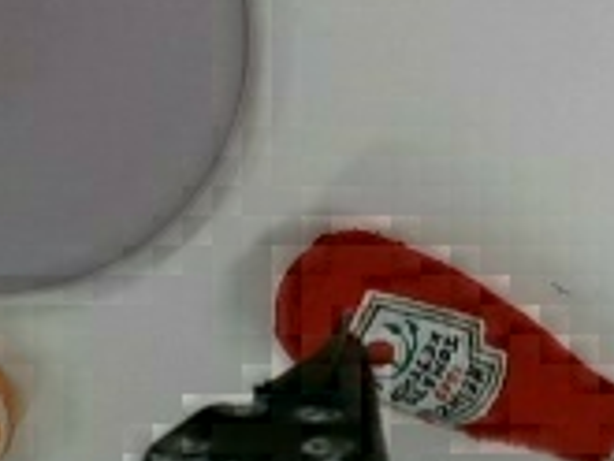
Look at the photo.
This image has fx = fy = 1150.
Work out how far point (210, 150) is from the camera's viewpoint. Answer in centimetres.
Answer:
I'd estimate 51.8 centimeters.
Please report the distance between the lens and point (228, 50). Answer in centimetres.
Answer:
About 51.7 centimeters from the camera.
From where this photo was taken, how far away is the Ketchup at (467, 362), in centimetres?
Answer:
It's about 51.2 centimeters away.
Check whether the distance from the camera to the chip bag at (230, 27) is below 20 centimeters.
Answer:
I don't see a chip bag.
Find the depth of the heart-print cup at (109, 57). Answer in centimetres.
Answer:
I can't find the heart-print cup in this picture.
